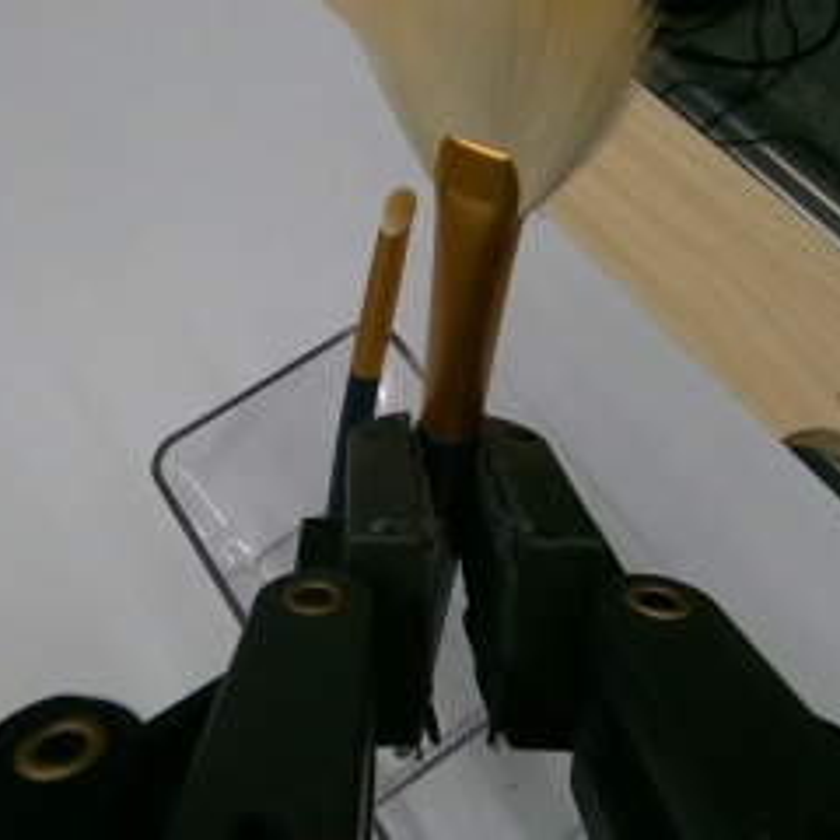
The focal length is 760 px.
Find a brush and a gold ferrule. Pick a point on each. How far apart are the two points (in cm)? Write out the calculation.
Brush: pixel (393, 239), depth ≈ 15.2 cm
Gold ferrule: pixel (481, 222), depth ≈ 8.1 cm
Offset in the image plane ≈ 1.6 cm
Depth offset = 15.2 - 8.1 = 7.1 cm
Distance = √(offset in the image plane² + depth offset²) = √(1.6² + 7.1²) = 7.3 cm
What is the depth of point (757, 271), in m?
0.323
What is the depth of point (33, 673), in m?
0.244
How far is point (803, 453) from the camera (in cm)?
28.7
